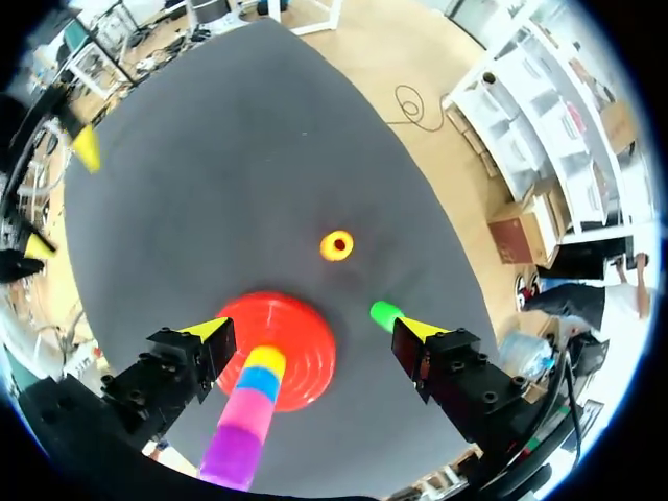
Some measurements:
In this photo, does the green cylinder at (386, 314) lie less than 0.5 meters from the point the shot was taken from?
yep

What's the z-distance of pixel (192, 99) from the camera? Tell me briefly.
Seen from the camera, pixel (192, 99) lies at a depth of 0.276 meters.

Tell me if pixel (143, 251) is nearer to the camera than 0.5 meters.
yep

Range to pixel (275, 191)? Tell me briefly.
The range from the camera to pixel (275, 191) is 0.278 meters.

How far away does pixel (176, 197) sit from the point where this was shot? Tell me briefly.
The camera sees pixel (176, 197) at a depth of 0.268 meters.

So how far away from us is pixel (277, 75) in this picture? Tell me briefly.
The camera sees pixel (277, 75) at a depth of 0.287 meters.

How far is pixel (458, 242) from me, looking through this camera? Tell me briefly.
From the viewpoint of this photo, pixel (458, 242) is 0.289 meters away.

